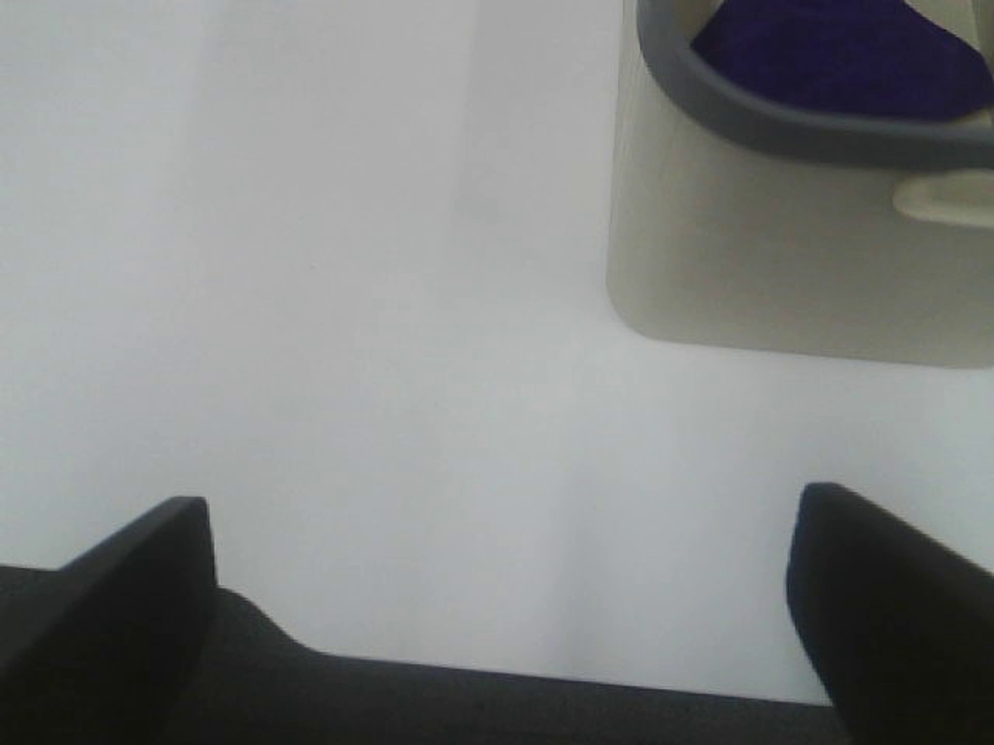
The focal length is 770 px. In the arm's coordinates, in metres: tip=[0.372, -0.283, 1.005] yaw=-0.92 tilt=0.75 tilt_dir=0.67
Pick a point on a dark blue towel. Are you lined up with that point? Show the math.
Dark blue towel: pixel (847, 53)
Where the gripper would land, going straight down: (490, 624)
Gap right in the picture: about 0.210 m
Gap up in the picture: about 0.318 m
Picture right, in the arm's axes = (cos(yaw), sin(yaw)) = (cos(-0.92), sin(-0.92)) = (0.606, -0.796)
Picture up, in the arm's axes = (-sin(yaw), cos(yaw)) = (0.796, 0.606)
Move = gap right * picture right + gap up * picture up = 0.210 * (0.606, -0.796) + 0.318 * (0.796, 0.606) = (0.380, 0.026) m
Target = tip + move = (0.372, -0.283) + (0.380, 0.026) = (0.752, -0.257) m
Distance to move = sqrt(0.380^2 + 0.026^2) = 0.381 m
Lined up (within 0.02 m)? 0.381 >= 0.02, so no
